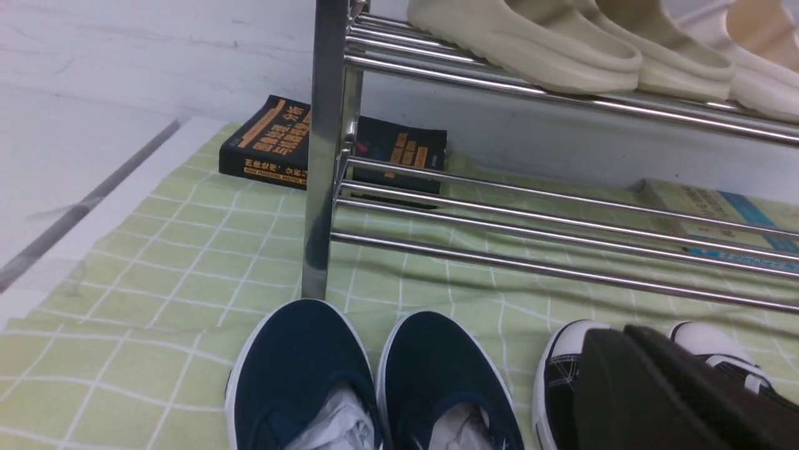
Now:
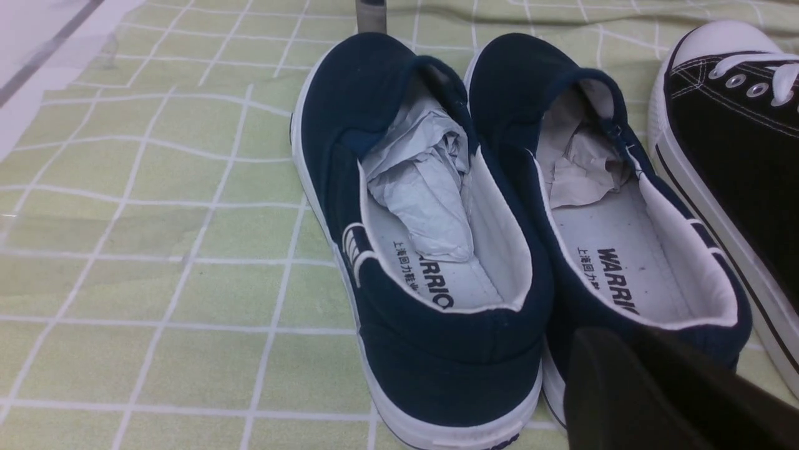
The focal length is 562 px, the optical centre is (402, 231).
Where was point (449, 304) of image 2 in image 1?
out of view
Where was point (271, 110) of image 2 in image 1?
[213, 359]
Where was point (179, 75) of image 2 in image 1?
[136, 309]
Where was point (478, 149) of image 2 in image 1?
[381, 444]
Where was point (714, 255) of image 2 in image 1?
out of view
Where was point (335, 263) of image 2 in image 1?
out of view
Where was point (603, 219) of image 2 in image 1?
out of view
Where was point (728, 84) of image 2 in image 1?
hidden
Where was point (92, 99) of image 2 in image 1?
[51, 330]
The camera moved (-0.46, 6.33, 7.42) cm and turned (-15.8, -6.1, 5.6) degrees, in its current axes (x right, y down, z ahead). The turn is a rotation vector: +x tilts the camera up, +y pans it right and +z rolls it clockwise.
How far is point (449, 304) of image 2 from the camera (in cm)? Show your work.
Same point in image 1: out of view, so can't triangulate
Depth by eye ≈ 23.6 cm
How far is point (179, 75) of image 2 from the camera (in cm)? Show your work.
Same point in image 1: (136, 309)
Lens distortion: small
Without the rotation = (136, 309) rotated by (15.8, 6.1, -5.6) degrees = (208, 175)
Shift in y = 175 − 75 = 100 px
Pixels from centre = 175 − 231 = -56 px
Depth = (focal length × move down − pixels from centre × move ahead) / shift = (562 × 6.33 − (-56) × 7.42) / 100 = (3557.46 − (-415.52)) / 100 = 3972.98 / 100 = 39.7 cm
